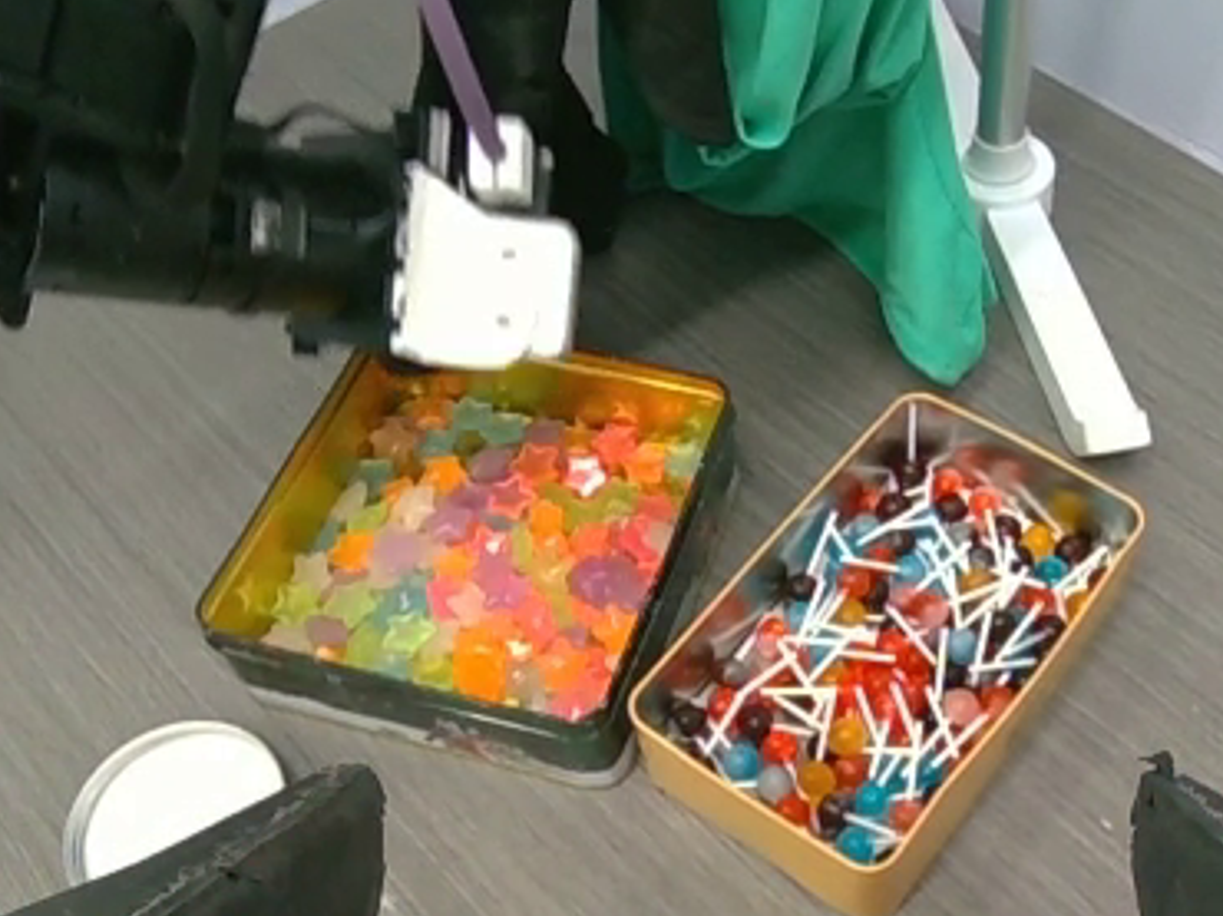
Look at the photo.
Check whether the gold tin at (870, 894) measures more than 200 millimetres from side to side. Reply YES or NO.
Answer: NO
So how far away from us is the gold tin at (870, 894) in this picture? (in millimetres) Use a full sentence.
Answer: The z-distance from the camera to the gold tin at (870, 894) is 445 millimetres.
